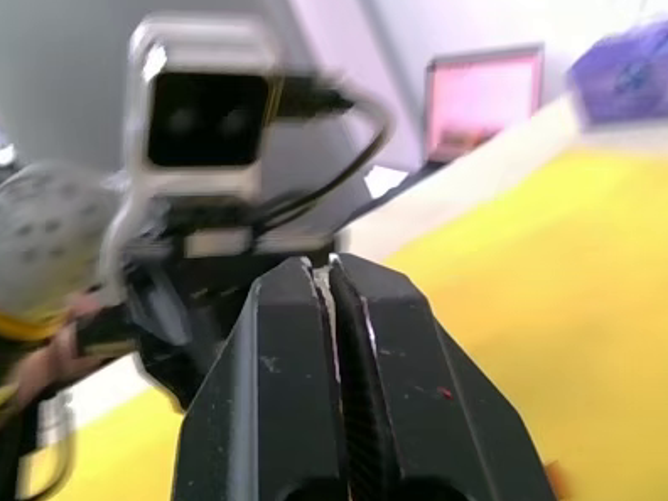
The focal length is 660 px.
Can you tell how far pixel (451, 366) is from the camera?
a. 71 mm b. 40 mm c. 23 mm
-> a. 71 mm
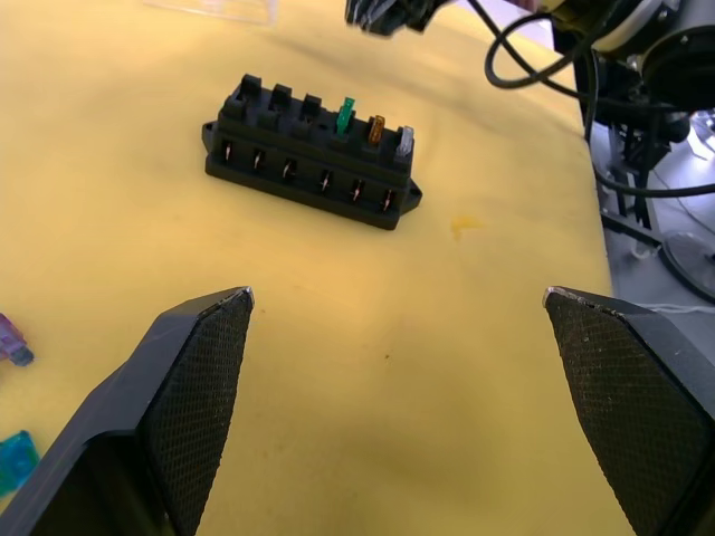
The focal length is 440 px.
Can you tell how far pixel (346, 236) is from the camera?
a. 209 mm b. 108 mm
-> a. 209 mm
